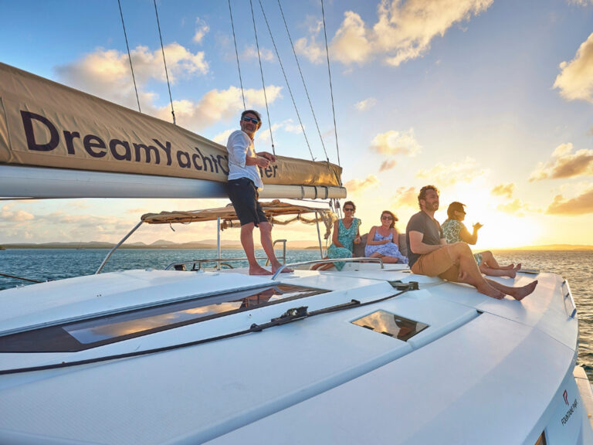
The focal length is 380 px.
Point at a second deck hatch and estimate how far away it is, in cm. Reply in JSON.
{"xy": [391, 324], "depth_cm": 231.1}
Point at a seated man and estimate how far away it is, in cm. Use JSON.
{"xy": [448, 255], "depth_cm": 348.4}
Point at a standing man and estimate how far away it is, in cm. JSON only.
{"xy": [249, 190], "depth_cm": 369.6}
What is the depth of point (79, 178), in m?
2.809
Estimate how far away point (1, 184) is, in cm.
250.1
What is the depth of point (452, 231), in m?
4.894
